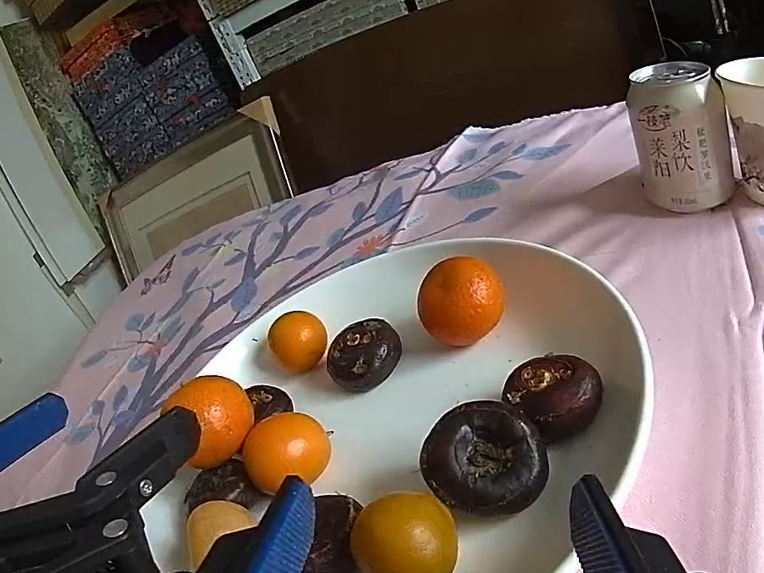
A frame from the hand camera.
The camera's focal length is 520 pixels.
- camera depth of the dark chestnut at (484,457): 18.1 cm.
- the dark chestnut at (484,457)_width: 4.5 cm.
